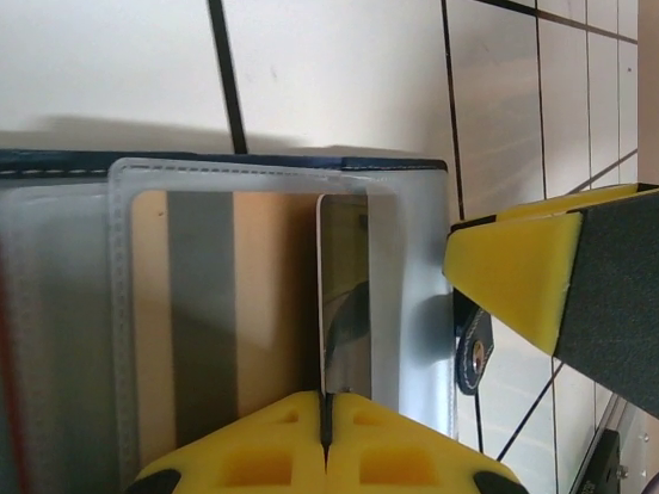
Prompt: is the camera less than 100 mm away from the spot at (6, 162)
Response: yes

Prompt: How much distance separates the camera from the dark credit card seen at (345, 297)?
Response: 113 mm

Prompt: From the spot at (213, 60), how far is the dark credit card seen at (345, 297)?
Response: 59 mm

